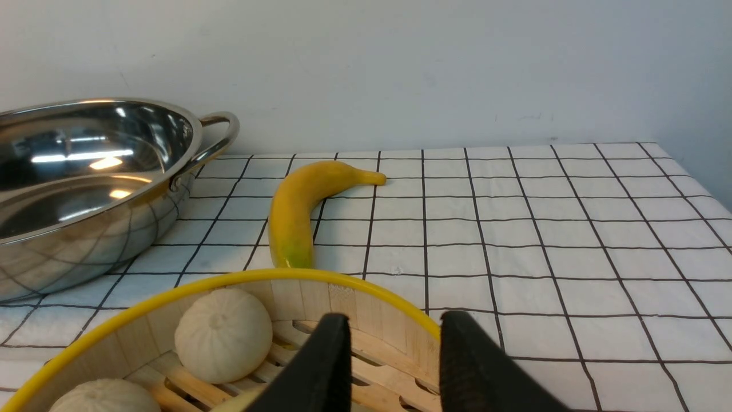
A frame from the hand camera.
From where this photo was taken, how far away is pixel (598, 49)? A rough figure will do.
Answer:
about 516 mm
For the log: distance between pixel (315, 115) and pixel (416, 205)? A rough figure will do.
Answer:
about 170 mm
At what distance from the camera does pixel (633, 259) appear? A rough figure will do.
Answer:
about 401 mm
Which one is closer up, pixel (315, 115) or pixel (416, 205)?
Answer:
pixel (416, 205)
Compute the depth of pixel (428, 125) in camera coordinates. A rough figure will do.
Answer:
about 572 mm
